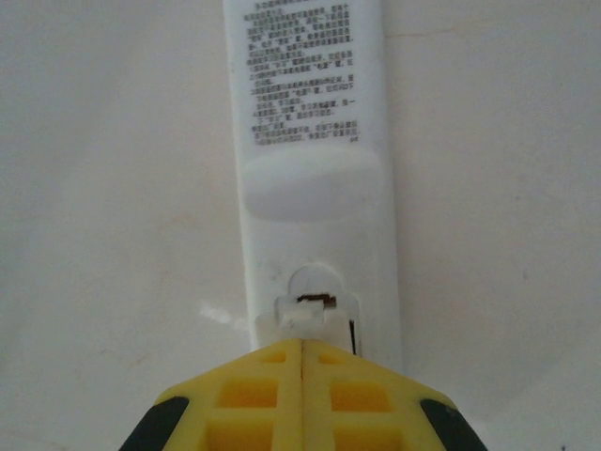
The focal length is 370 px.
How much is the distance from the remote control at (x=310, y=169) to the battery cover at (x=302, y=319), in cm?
4.3

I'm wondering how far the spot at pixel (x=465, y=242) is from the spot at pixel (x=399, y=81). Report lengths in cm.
5.6

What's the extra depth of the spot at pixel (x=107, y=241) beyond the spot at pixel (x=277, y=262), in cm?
3.2

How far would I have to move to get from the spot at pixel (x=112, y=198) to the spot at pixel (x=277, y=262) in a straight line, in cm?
7.6

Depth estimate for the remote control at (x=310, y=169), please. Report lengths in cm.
10.8

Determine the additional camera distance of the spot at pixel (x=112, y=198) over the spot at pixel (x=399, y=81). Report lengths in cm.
2.5

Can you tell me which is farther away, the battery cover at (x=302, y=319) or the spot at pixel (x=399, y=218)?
spot at pixel (x=399, y=218)

